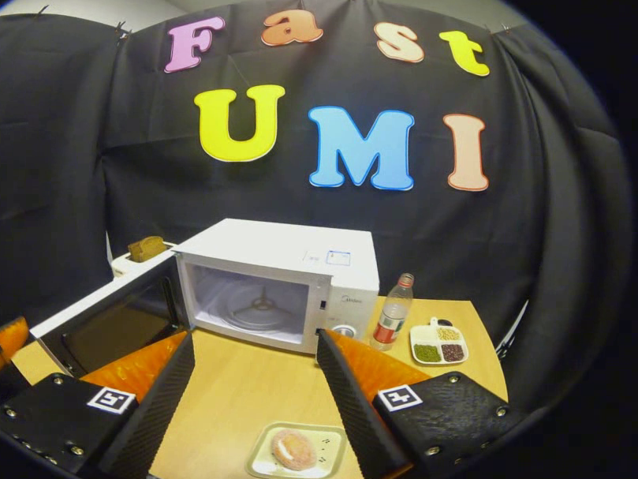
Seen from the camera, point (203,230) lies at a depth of 0.872 m.
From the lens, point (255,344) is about 0.526 m away.
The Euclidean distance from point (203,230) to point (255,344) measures 0.555 m.
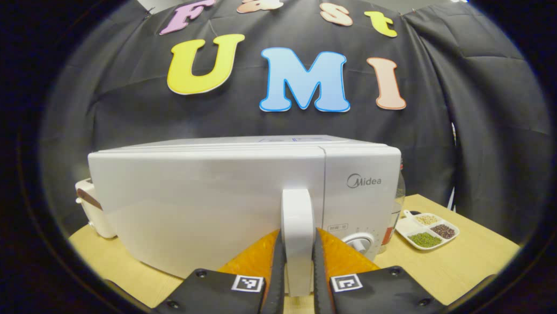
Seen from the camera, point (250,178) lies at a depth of 0.138 m.
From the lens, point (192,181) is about 0.140 m away.
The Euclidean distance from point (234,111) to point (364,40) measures 0.756 m.
